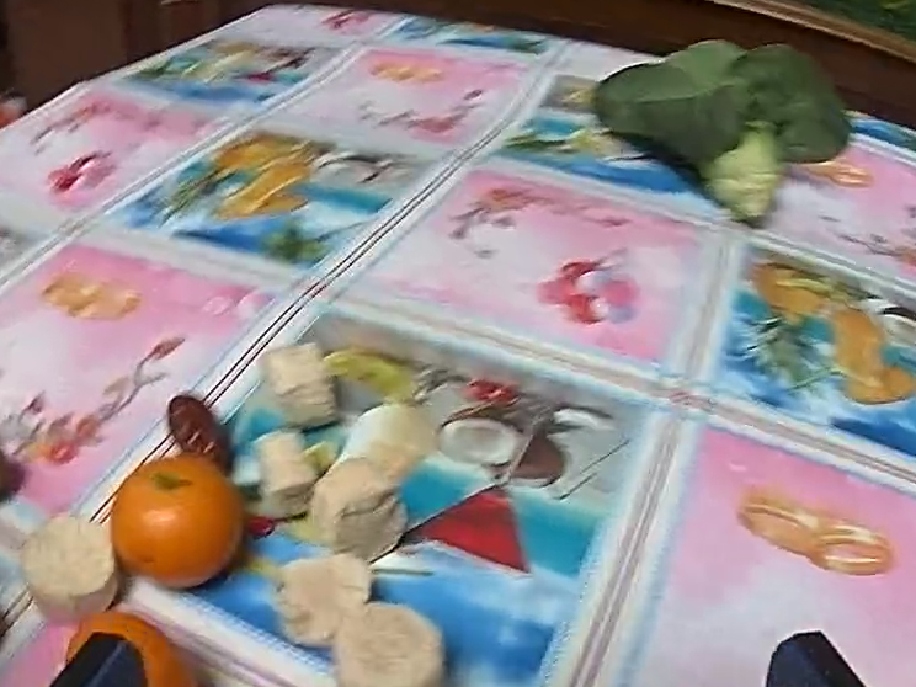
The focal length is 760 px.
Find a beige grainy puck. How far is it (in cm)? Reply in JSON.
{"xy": [389, 681], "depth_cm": 15.4}
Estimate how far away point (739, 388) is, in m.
0.267
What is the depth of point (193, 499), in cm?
18.4
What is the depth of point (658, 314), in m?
0.297
